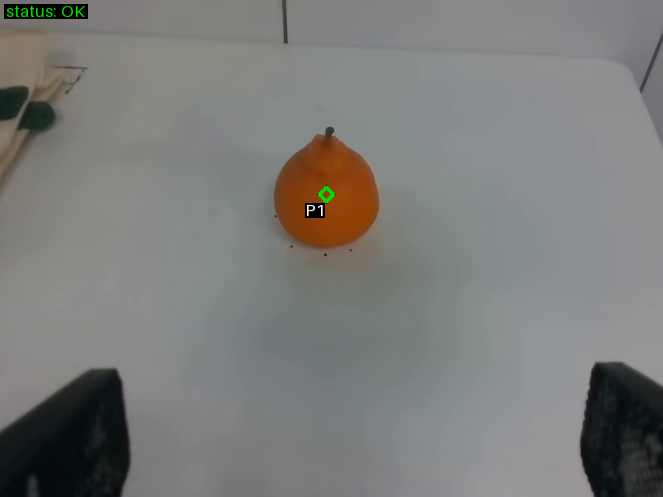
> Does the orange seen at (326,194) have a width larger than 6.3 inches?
Nope
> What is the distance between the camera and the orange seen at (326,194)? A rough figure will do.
Looks like 17 inches.
